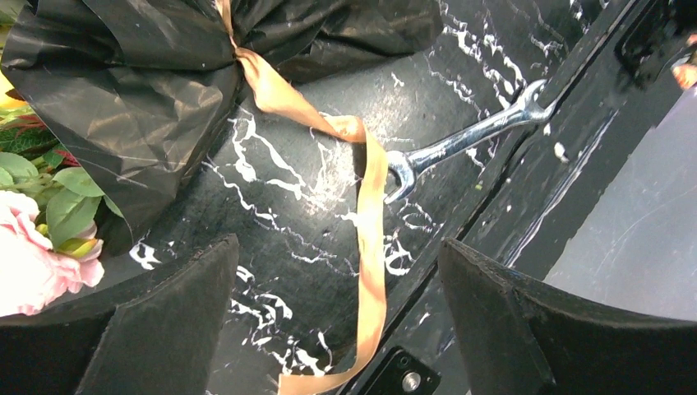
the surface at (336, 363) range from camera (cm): 34.8
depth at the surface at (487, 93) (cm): 36.1
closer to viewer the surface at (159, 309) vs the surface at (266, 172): surface at (159, 309)
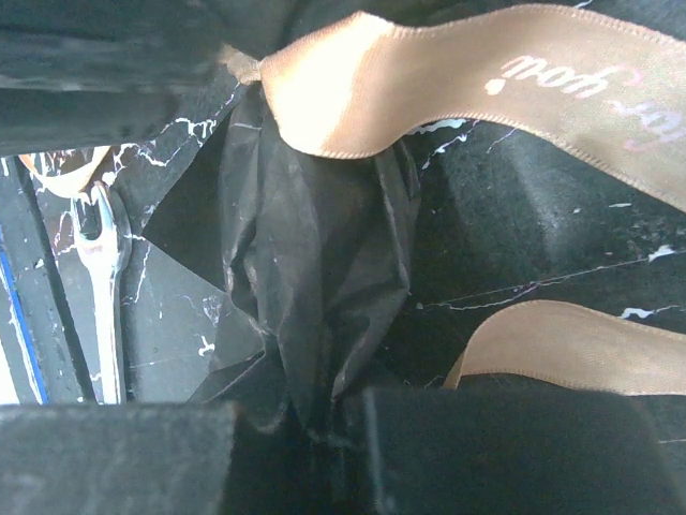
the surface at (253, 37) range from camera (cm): 8.4
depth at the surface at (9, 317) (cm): 35.3
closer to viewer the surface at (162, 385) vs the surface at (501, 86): surface at (501, 86)
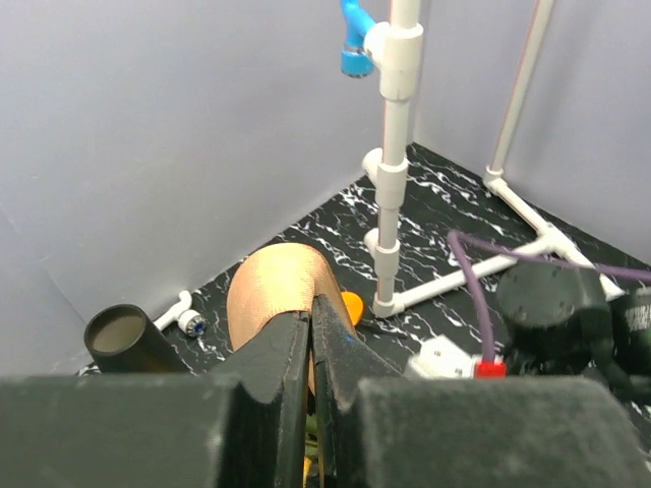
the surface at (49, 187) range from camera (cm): 51.6
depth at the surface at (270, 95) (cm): 68.8
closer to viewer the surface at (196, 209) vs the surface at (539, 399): surface at (539, 399)
